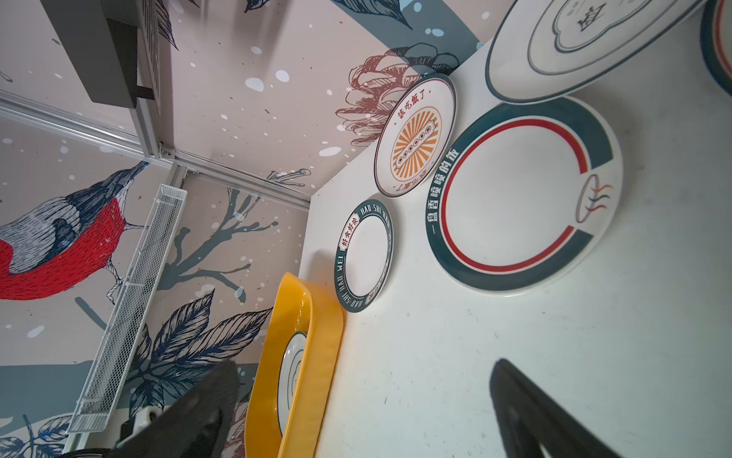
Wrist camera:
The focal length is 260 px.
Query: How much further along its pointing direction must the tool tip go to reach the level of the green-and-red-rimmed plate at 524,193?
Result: Around 16.2cm to go.
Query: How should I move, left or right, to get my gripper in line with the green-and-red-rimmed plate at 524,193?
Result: Should be right.
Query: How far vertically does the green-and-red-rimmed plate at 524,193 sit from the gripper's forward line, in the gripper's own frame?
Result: Move 0.5cm up.
